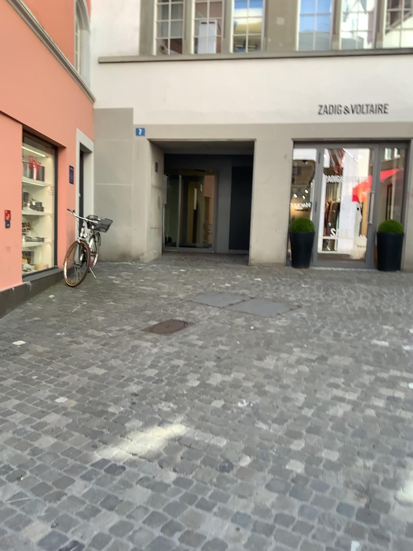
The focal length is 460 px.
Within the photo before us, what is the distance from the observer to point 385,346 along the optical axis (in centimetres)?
411

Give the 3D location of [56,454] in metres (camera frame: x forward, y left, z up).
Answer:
(2.45, 0.81, -0.96)

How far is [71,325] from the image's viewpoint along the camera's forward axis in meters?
4.75

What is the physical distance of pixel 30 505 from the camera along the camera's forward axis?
6.72 feet

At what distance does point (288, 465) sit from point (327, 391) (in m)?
0.96

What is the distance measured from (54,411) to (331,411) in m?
1.77

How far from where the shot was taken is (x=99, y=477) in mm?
2244

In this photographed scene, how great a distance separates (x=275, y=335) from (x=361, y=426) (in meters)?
1.76

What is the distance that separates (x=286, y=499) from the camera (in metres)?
2.10

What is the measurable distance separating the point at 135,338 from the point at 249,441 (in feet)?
6.70

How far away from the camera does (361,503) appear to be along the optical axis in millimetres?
2072

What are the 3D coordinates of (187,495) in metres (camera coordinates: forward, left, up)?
(2.12, 0.09, -1.02)

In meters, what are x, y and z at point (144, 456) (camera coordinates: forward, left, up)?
(2.42, 0.33, -0.96)

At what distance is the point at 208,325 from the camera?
478 cm

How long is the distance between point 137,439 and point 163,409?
385mm

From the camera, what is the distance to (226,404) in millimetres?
3021

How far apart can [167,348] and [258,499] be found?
2.11 m

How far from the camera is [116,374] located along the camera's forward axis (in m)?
3.50
